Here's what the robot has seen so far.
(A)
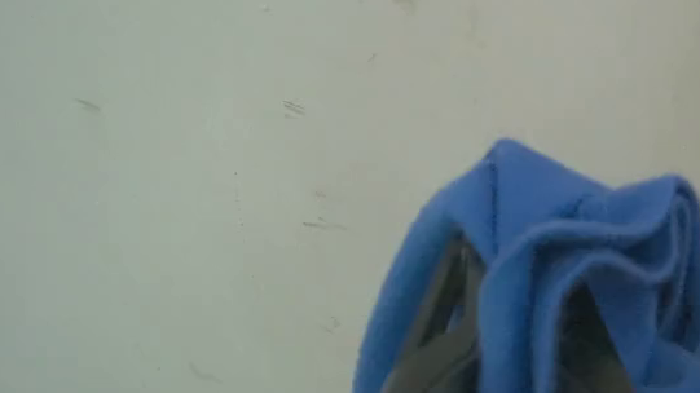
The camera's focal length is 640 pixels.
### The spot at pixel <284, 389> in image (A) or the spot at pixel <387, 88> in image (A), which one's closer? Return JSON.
{"result": "spot at pixel <387, 88> in image (A)"}

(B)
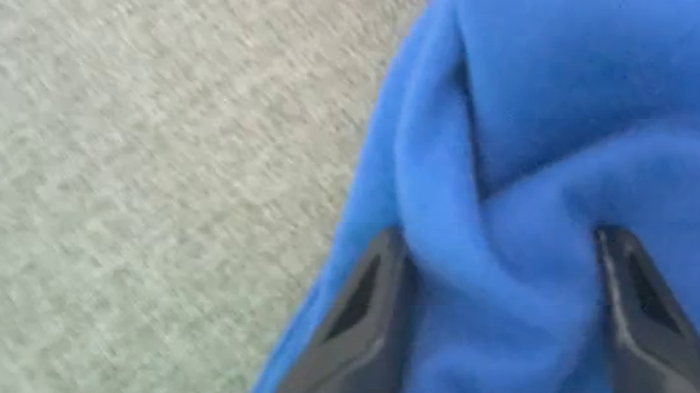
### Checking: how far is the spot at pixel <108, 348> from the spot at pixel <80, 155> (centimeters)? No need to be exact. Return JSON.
{"result_cm": 3}

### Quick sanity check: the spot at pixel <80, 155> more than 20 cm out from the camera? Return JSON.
{"result": false}

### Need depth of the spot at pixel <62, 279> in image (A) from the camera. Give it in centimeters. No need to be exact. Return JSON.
{"result_cm": 50}

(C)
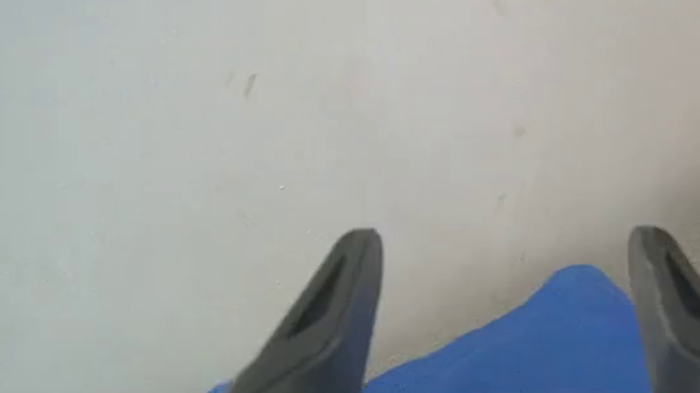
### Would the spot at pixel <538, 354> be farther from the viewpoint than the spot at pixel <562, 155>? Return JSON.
{"result": false}

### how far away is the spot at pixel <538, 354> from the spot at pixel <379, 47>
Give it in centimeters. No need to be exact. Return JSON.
{"result_cm": 18}

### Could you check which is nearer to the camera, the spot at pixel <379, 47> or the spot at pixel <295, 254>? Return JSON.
{"result": "spot at pixel <379, 47>"}

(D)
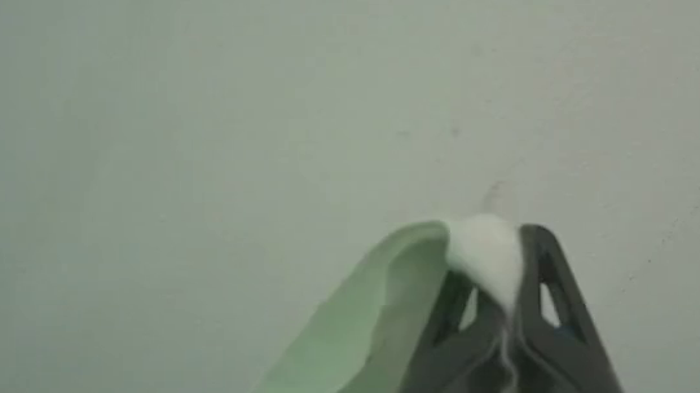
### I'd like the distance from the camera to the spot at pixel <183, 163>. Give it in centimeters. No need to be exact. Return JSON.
{"result_cm": 24}

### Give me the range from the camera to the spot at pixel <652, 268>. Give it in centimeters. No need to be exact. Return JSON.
{"result_cm": 20}

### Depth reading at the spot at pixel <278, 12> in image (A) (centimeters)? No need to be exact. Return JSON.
{"result_cm": 45}

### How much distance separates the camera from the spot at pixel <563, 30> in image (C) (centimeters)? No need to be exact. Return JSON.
{"result_cm": 37}

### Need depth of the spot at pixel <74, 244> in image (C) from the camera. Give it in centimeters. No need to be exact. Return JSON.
{"result_cm": 37}

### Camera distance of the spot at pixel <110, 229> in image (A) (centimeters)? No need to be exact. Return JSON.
{"result_cm": 49}

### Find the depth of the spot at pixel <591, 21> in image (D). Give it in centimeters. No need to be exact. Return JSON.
{"result_cm": 19}

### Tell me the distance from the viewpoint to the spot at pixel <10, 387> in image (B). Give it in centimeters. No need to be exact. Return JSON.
{"result_cm": 11}

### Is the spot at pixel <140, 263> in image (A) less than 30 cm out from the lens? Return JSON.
{"result": false}

